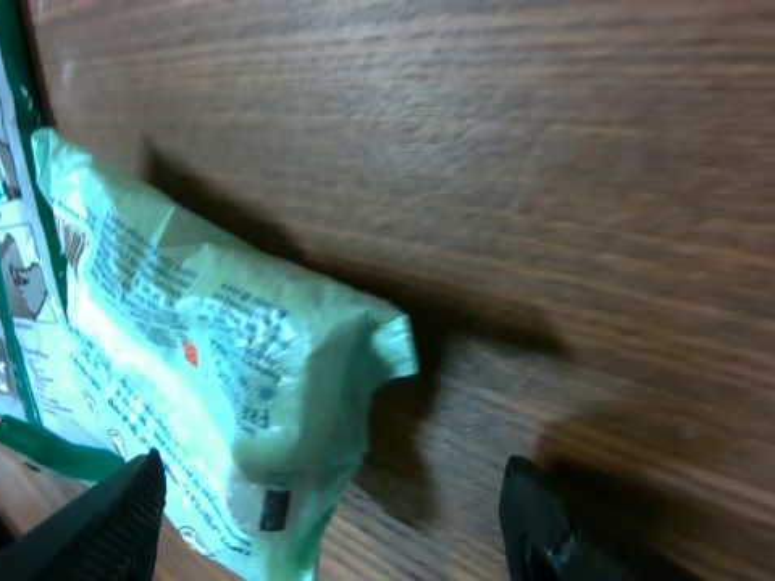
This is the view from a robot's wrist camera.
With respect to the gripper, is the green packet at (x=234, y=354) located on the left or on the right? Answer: Left
